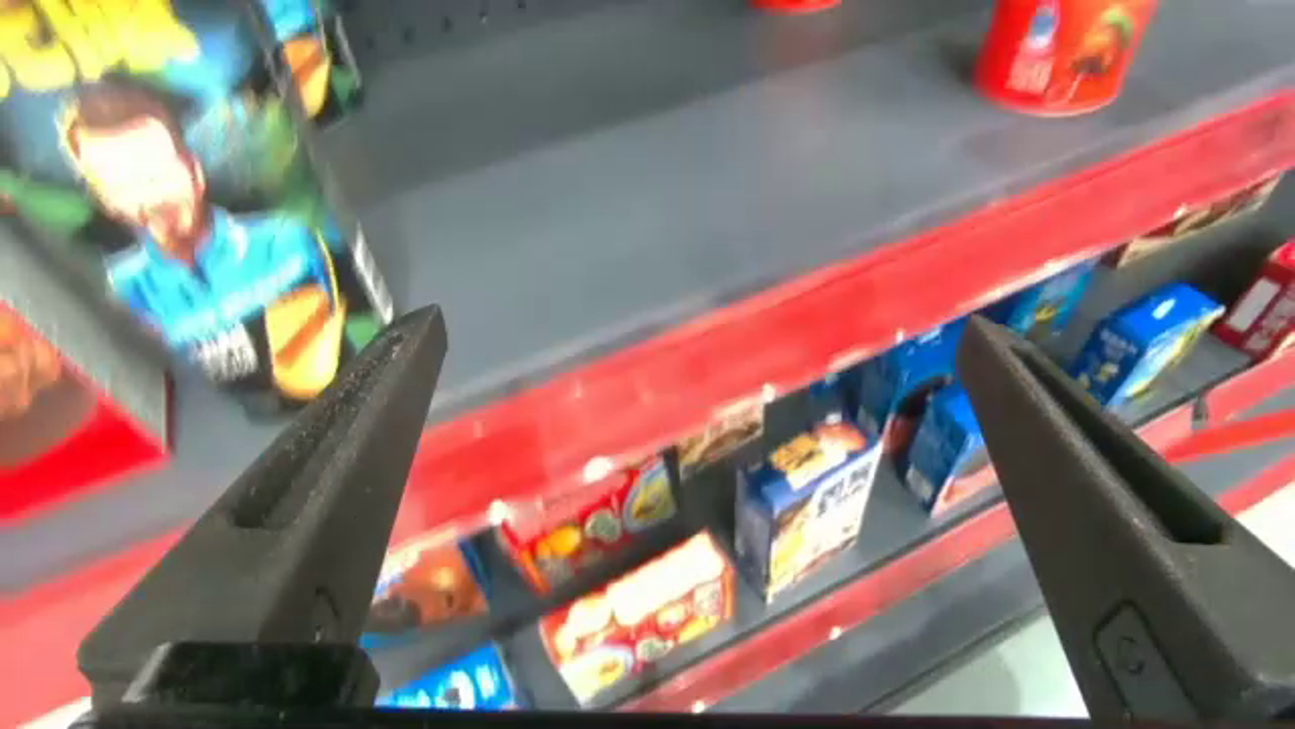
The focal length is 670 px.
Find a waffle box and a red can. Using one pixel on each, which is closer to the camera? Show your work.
Waffle box: pixel (164, 175), depth ≈ 16.2 cm
Red can: pixel (1059, 49), depth ≈ 29.8 cm
Comparison: 16.2 < 29.8
Closer to the camera: waffle box
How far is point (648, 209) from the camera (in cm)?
28.4
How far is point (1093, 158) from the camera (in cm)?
29.0
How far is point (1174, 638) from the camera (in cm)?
7.2
